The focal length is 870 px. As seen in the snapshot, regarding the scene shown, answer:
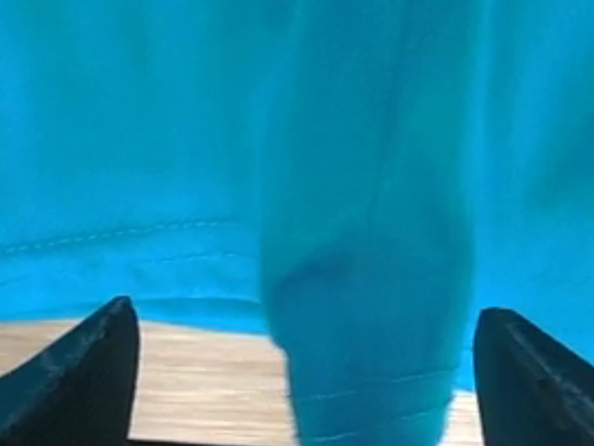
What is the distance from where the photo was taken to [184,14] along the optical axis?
6.28 inches

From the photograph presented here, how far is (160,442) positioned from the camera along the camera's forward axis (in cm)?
22.7

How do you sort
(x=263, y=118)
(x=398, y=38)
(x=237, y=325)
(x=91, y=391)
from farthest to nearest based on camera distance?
(x=237, y=325) > (x=263, y=118) > (x=398, y=38) > (x=91, y=391)

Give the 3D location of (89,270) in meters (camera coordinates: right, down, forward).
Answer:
(-0.043, 0.010, 0.183)

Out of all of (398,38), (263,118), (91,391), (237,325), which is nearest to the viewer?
(91,391)

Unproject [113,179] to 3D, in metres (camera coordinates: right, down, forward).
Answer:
(-0.037, -0.009, 0.176)

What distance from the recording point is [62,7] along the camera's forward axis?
0.529ft

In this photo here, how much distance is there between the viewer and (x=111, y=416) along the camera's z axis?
13.3 cm

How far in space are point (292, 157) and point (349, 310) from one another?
0.095ft

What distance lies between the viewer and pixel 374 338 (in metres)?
0.155

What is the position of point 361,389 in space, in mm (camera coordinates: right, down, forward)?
(12, 30, 156)

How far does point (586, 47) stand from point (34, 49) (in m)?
0.102

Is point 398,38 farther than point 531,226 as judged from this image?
No

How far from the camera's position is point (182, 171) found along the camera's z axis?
175 millimetres

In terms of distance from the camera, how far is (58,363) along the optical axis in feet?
0.385

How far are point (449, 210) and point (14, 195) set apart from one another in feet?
0.285

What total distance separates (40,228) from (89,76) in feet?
0.112

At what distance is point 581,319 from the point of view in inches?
6.79

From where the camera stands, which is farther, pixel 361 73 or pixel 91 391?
pixel 361 73

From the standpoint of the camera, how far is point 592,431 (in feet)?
0.299

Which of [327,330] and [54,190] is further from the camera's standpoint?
[54,190]

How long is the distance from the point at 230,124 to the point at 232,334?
5.8cm
